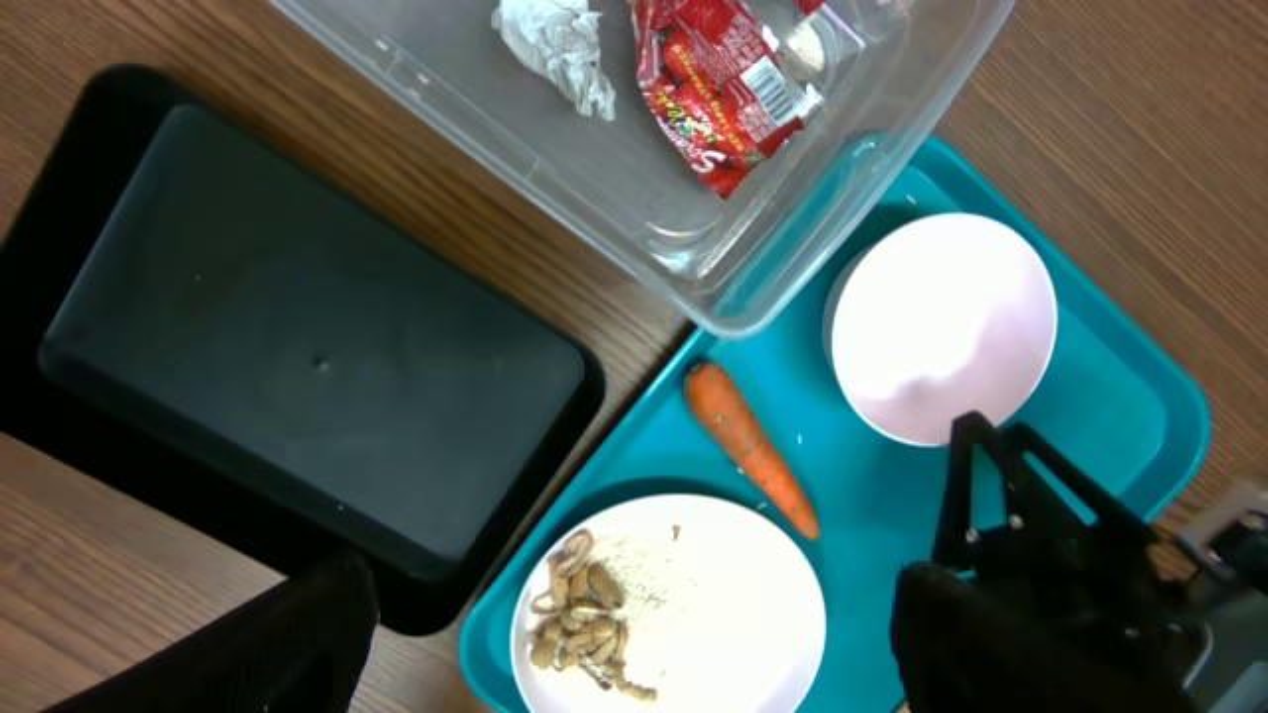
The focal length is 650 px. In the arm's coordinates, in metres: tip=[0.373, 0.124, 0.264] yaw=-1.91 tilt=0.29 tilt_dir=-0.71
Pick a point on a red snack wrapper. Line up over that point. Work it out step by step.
Red snack wrapper: at (724, 100)
Spot straight below the gripper: (581, 330)
Gap right in the picture ≈ 0.069 m
Gap up in the picture ≈ 0.118 m
Picture right, in the arm's axes = (cos(yaw), sin(yaw)) = (cos(-1.91), sin(-1.91)) = (-0.333, -0.943)
Picture up, in the arm's axes = (-sin(yaw), cos(yaw)) = (0.943, -0.333)
Move = gap right × picture right + gap up × picture up = 0.069 × (-0.333, -0.943) + 0.118 × (0.943, -0.333) = (0.088, -0.104) m
Target = tip + move = (0.373, 0.124) + (0.088, -0.104) = (0.461, 0.020) m
Length of the move = √(0.088² + (-0.104)²) = 0.136 m
Lined up already (within 0.02 m)? 0.136 ≥ 0.02, so no
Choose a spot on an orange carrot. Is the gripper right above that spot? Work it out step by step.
Orange carrot: at (716, 399)
Spot straight below the gripper: (581, 330)
Gap right in the picture ≈ 0.071 m
Gap up in the picture ≈ -0.032 m
Picture right, in the arm's axes = (cos(yaw), sin(yaw)) = (cos(-1.91), sin(-1.91)) = (-0.333, -0.943)
Picture up, in the arm's axes = (-sin(yaw), cos(yaw)) = (0.943, -0.333)
Move = gap right × picture right + gap up × picture up = 0.071 × (-0.333, -0.943) + (-0.032) × (0.943, -0.333) = (-0.054, -0.056) m
Target = tip + move = (0.373, 0.124) + (-0.054, -0.056) = (0.319, 0.068) m
Length of the move = √((-0.054)² + (-0.056)²) = 0.078 m
Lined up (within 0.02 m)? 0.078 ≥ 0.02, so no
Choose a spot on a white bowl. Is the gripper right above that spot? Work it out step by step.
White bowl: at (940, 323)
Spot straight below the gripper: (581, 330)
Gap right in the picture ≈ 0.205 m
Gap up in the picture ≈ 0.005 m
Picture right, in the arm's axes = (cos(yaw), sin(yaw)) = (cos(-1.91), sin(-1.91)) = (-0.333, -0.943)
Picture up, in the arm's axes = (-sin(yaw), cos(yaw)) = (0.943, -0.333)
Move = gap right × picture right + gap up × picture up = 0.205 × (-0.333, -0.943) + 0.005 × (0.943, -0.333) = (-0.064, -0.195) m
Target = tip + move = (0.373, 0.124) + (-0.064, -0.195) = (0.309, -0.071) m
Length of the move = √((-0.064)² + (-0.195)²) = 0.205 m
Lined up (within 0.02 m)? 0.205 ≥ 0.02, so no
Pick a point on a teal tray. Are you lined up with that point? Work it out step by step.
Teal tray: at (1116, 407)
Spot straight below the gripper: (581, 330)
Gap right in the picture ≈ 0.329 m
Gap up in the picture ≈ -0.047 m
Picture right, in the arm's axes = (cos(yaw), sin(yaw)) = (cos(-1.91), sin(-1.91)) = (-0.333, -0.943)
Picture up, in the arm's axes = (-sin(yaw), cos(yaw)) = (0.943, -0.333)
Move = gap right × picture right + gap up × picture up = 0.329 × (-0.333, -0.943) + (-0.047) × (0.943, -0.333) = (-0.154, -0.295) m
Target = tip + move = (0.373, 0.124) + (-0.154, -0.295) = (0.219, -0.171) m
Length of the move = √((-0.154)² + (-0.295)²) = 0.333 m
Lined up (within 0.02 m)? 0.333 ≥ 0.02, so no
